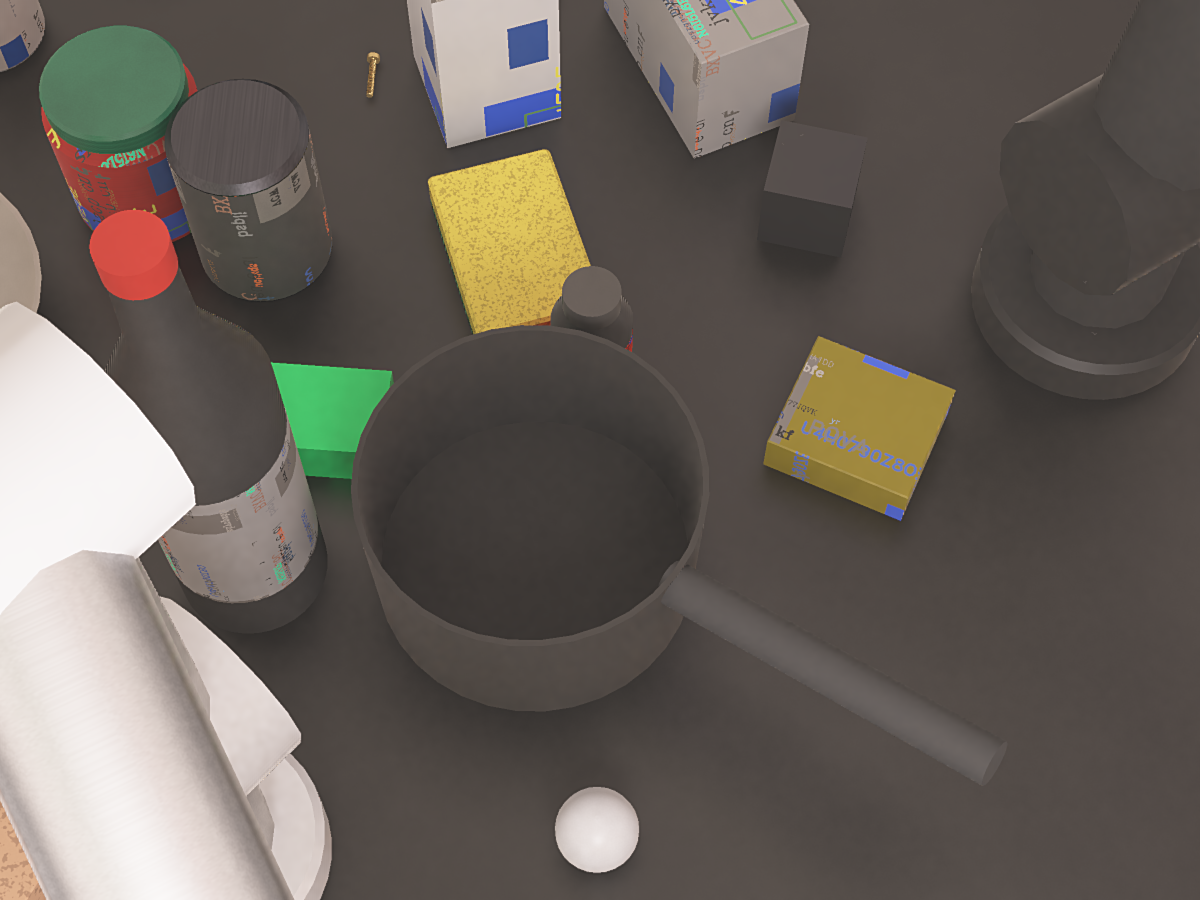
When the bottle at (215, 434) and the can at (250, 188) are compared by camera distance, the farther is the can.
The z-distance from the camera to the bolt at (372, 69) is 1133 millimeters.
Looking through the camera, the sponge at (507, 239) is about 1056 millimeters away.
